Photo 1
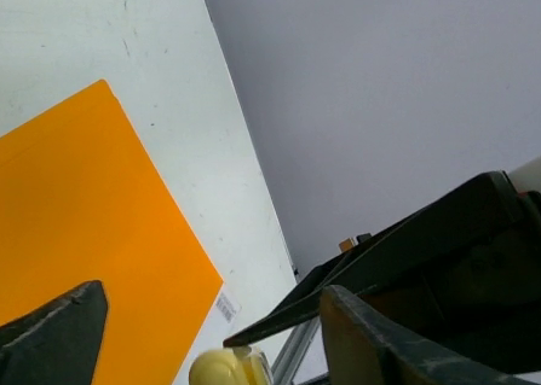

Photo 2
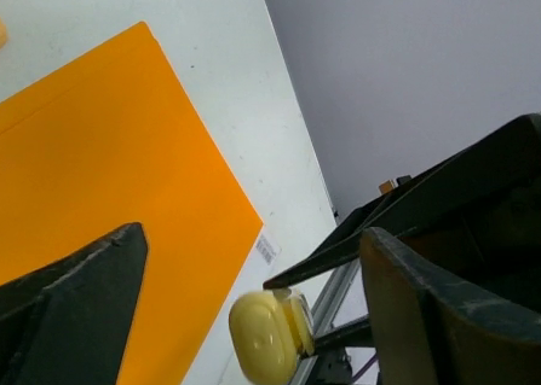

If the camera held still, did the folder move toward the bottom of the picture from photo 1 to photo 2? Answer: no
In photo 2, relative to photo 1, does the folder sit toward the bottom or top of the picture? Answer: top
